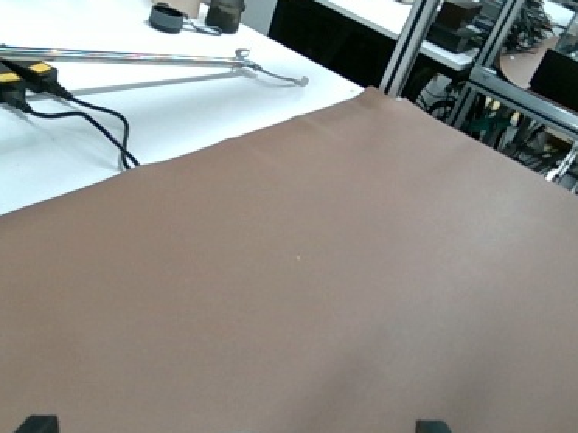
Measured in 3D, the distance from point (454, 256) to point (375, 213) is 13 cm.
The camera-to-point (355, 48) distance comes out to 200 cm.
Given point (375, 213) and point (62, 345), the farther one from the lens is point (375, 213).
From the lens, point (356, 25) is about 196 cm away.
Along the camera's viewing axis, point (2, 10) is 110 cm out.
